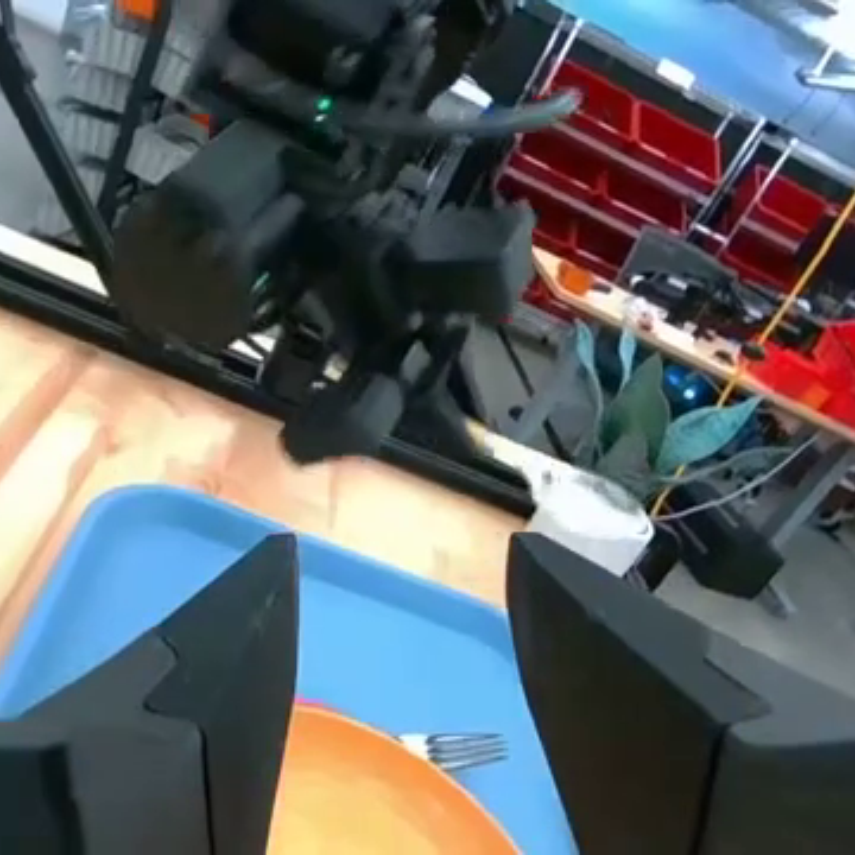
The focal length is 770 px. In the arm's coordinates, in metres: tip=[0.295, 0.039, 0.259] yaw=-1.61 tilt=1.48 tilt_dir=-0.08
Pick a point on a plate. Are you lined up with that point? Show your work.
Plate: at (366, 799)
Where the gripper would land if lowered straight down: below the picture
Offset right in the picture ≈ 0.114 m
Offset up in the picture ≈ 0.178 m
Picture right, in the arm's axes = (cos(yaw), sin(yaw)) = (cos(-1.61), sin(-1.61)) = (-0.039, -0.999)
Picture up, in the arm's axes = (-sin(yaw), cos(yaw)) = (0.999, -0.039)
Move = offset right · picture right + offset up · picture up = 0.114 · (-0.039, -0.999) + 0.178 · (0.999, -0.039) = (0.173, -0.121) m
New position = tip + move = (0.295, 0.039) + (0.173, -0.121) = (0.468, -0.082) m
Length of the move = √(0.173² + (-0.121)²) = 0.211 m
Lined up (within 0.02 m)? 0.211 ≥ 0.02, so no
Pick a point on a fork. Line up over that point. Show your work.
Fork: at (457, 751)
Where the gripper would land if lowered straight down: below the picture
Offset right in the picture ≈ 0.173 m
Offset up in the picture ≈ 0.227 m
Picture right, in the arm's axes = (cos(yaw), sin(yaw)) = (cos(-1.61), sin(-1.61)) = (-0.039, -0.999)
Picture up, in the arm's axes = (-sin(yaw), cos(yaw)) = (0.999, -0.039)
Move = offset right · picture right + offset up · picture up = 0.173 · (-0.039, -0.999) + 0.227 · (0.999, -0.039) = (0.220, -0.182) m
New position = tip + move = (0.295, 0.039) + (0.220, -0.182) = (0.515, -0.143) m
Length of the move = √(0.220² + (-0.182)²) = 0.286 m
Lined up before the move (within 0.02 m)? 0.286 ≥ 0.02, so no
